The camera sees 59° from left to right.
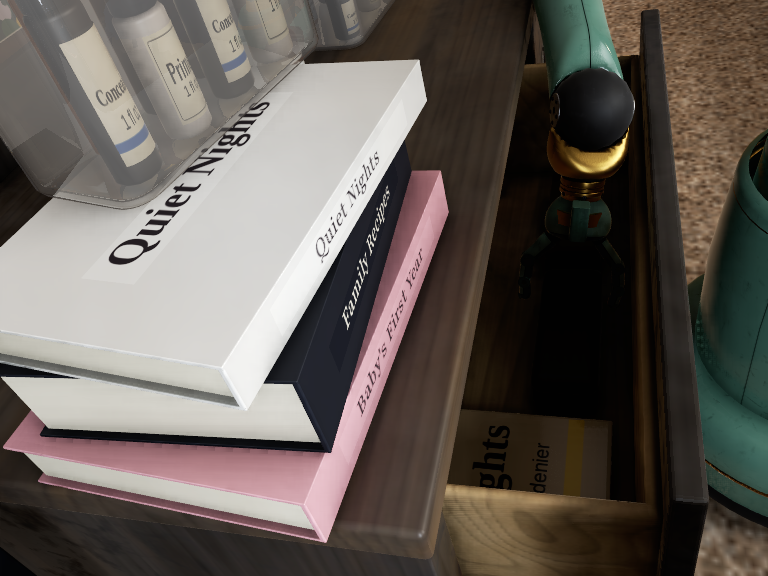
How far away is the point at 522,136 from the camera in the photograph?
881 millimetres

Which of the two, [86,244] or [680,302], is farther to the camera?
[680,302]

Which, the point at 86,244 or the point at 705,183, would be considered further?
the point at 705,183

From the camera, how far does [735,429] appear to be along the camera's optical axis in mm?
965

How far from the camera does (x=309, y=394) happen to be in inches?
10.84

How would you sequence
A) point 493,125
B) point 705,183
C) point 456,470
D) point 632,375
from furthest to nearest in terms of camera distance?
point 705,183, point 632,375, point 456,470, point 493,125

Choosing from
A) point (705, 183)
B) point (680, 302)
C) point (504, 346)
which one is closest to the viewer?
point (680, 302)

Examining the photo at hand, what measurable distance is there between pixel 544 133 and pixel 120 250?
672 mm

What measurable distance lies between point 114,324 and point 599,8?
50.9 centimetres

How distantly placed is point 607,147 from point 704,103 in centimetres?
149.4

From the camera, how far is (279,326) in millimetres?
274

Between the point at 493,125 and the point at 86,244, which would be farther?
the point at 493,125

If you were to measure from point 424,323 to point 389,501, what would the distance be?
0.362ft

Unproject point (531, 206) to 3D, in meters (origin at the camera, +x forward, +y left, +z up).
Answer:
(0.864, -0.186, 0.103)

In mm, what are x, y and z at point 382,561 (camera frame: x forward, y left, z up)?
(401, 1, -160)

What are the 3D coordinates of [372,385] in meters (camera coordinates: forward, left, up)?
(0.345, 0.006, -0.049)

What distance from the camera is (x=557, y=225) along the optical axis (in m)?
0.61

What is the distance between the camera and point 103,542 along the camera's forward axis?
0.49 metres

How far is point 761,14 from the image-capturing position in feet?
6.98

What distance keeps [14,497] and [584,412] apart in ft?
1.52

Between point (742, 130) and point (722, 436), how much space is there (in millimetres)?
1058

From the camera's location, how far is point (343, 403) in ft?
1.03

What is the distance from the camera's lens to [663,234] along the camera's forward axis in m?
0.50
